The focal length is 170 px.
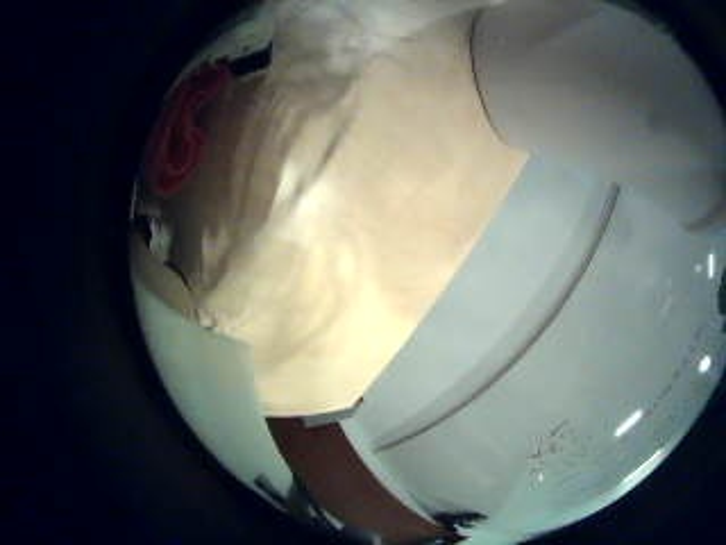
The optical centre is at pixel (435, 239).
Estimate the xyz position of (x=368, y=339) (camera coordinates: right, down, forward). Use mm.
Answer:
(-77, 114, 171)

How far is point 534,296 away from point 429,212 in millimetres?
557

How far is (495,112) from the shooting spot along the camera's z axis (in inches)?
4.43

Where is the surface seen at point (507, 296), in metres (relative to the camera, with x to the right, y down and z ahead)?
(0.260, 0.205, 0.574)

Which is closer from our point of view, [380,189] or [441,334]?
[380,189]

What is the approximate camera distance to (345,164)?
0.274 ft

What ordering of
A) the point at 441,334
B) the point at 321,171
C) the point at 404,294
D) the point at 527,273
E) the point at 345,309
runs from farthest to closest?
the point at 441,334 → the point at 527,273 → the point at 404,294 → the point at 345,309 → the point at 321,171

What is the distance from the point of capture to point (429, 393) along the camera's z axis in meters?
0.62

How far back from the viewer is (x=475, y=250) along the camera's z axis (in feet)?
2.25

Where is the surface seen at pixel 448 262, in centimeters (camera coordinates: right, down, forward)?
(1.4, 2.5, 19.2)

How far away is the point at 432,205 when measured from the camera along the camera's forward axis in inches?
5.41

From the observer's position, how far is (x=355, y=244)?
11.1 cm

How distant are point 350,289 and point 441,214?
0.10 metres

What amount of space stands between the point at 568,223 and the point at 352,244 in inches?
25.98

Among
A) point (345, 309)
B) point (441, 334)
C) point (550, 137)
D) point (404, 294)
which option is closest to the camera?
point (550, 137)

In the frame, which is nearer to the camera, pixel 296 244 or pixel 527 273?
pixel 296 244

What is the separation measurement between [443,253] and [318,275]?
0.12 meters

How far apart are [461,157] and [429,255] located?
0.309ft

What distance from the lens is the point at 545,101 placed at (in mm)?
75

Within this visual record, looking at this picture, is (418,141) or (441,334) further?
(441,334)

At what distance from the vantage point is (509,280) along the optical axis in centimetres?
58.3

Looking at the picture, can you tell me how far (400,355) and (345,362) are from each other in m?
0.76

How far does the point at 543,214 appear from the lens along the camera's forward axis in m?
0.56
